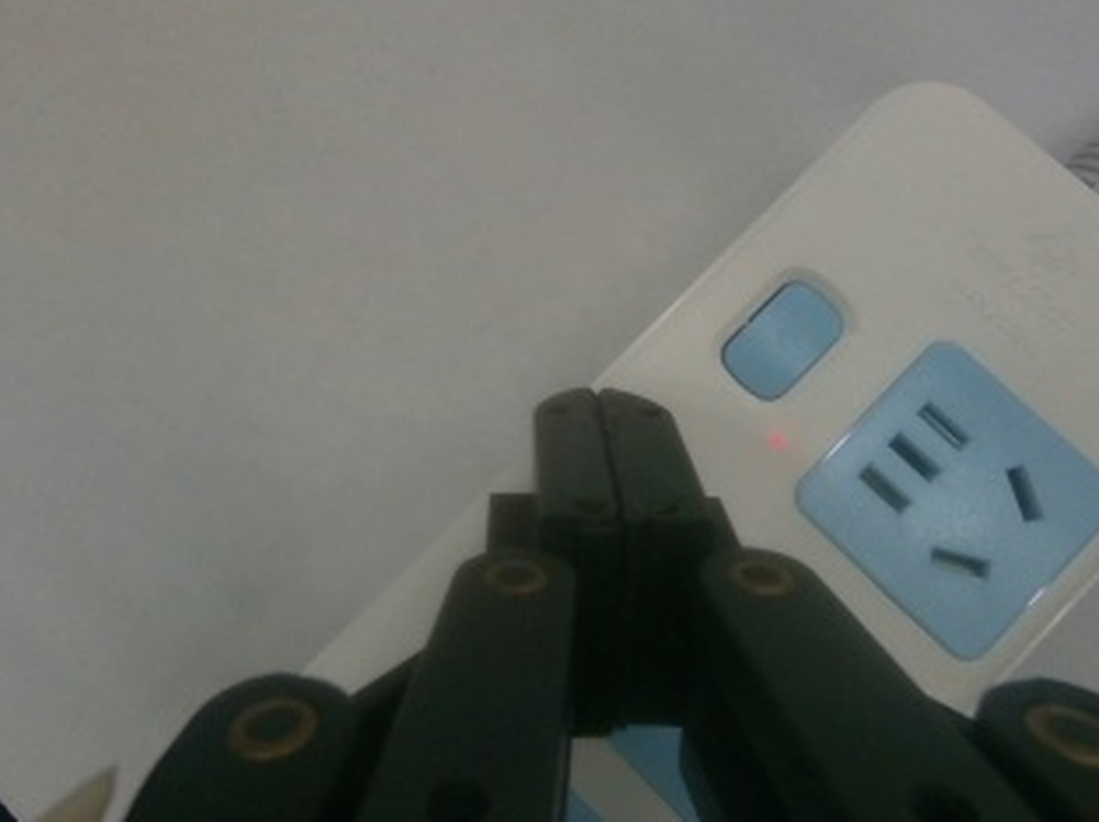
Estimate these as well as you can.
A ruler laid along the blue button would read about 1.9 centimeters.
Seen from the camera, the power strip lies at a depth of 11.0 centimeters.
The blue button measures 1.1 centimeters across.
